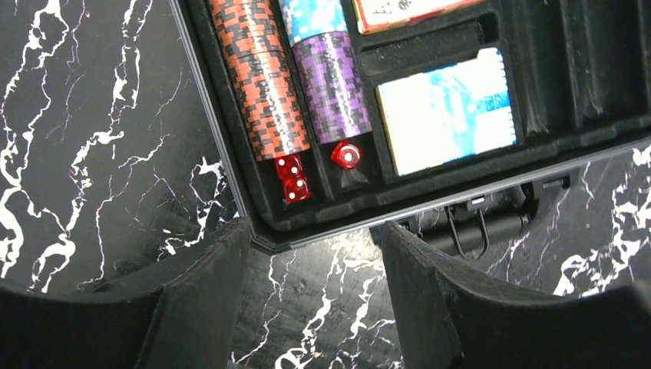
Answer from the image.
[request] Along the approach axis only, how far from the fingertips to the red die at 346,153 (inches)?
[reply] The red die at 346,153 is 3.7 in ahead.
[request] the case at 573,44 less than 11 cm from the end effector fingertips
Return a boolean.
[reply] false
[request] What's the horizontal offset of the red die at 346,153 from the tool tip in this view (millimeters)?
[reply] Roughly 22 mm to the right.
